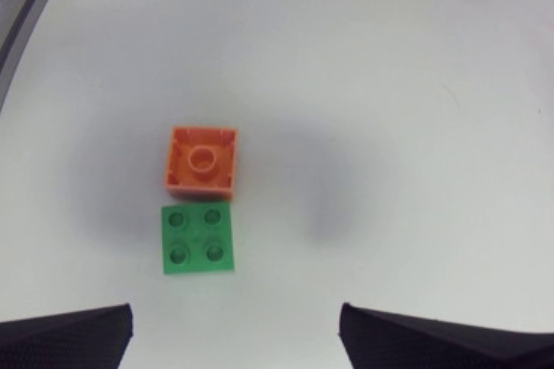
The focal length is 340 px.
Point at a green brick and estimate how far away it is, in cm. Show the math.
Pixel: (195, 222)
Edges: (163, 240), (231, 235)
Size in pixels = sqrt((231 - 163)^2 + (240 - 235)^2) = 68 px
True size ≈ 3.0 cm
Distance from the camera = focal length * true size / size in pixels = 340 * 3.0 / 68 = 15.0 cm
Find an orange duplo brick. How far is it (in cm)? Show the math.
Pixel: (201, 155)
Edges: (167, 161), (235, 164)
Size in pixels = sqrt((235 - 167)^2 + (164 - 161)^2) = 68 px
True size ≈ 3.2 cm
Distance from the camera = focal length * true size / size in pixels = 340 * 3.2 / 68 = 16.0 cm
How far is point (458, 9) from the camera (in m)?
0.21
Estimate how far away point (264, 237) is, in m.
0.17
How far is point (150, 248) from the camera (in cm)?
17.0
